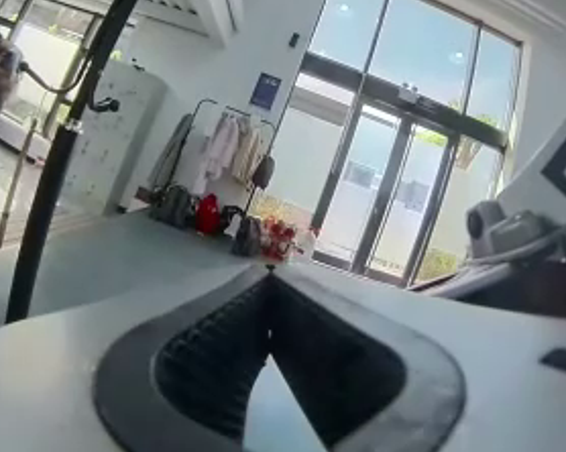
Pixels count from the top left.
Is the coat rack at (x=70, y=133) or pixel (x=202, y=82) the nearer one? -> coat rack at (x=70, y=133)
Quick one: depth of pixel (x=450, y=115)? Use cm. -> 423.2
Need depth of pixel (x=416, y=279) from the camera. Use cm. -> 468.1
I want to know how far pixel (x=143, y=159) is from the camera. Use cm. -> 380.9
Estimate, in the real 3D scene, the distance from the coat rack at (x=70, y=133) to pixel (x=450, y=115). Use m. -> 5.004
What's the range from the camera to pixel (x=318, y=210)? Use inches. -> 171.0
